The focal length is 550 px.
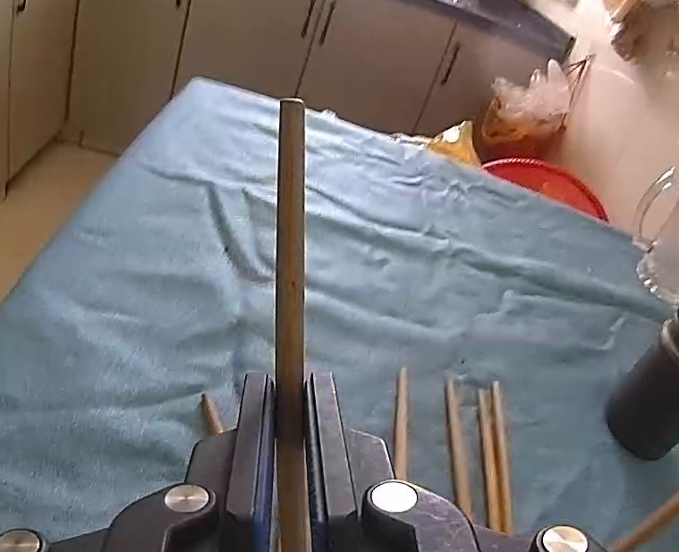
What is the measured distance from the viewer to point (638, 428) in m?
0.371

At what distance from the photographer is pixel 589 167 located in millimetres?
1203

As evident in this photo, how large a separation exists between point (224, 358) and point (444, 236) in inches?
10.76

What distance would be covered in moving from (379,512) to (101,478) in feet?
0.695

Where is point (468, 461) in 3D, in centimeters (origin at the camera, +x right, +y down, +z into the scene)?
(8.2, 11.7, 32.8)

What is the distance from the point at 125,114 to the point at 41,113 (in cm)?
27.8

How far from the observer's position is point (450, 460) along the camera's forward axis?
1.064 ft

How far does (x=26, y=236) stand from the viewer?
1308 millimetres

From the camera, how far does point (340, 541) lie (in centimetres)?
7.3

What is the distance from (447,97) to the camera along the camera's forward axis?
1.524 meters

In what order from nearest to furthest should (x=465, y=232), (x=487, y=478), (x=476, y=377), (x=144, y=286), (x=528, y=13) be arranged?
(x=487, y=478) < (x=144, y=286) < (x=476, y=377) < (x=465, y=232) < (x=528, y=13)

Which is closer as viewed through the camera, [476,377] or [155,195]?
[476,377]

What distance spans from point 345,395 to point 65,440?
0.554ft

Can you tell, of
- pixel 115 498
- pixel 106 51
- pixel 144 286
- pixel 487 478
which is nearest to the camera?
pixel 115 498

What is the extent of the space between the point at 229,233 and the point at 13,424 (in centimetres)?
22.6

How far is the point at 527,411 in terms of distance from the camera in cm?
38.0

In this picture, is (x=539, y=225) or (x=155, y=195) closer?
(x=155, y=195)

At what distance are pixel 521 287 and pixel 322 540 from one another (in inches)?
18.14

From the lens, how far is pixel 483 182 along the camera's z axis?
2.145 ft

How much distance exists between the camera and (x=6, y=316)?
28.3 cm

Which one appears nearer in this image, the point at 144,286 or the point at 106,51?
the point at 144,286

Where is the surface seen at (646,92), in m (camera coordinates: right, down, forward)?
(0.669, -0.380, 1.005)

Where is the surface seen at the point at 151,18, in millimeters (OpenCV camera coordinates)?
(-536, -748, 1406)
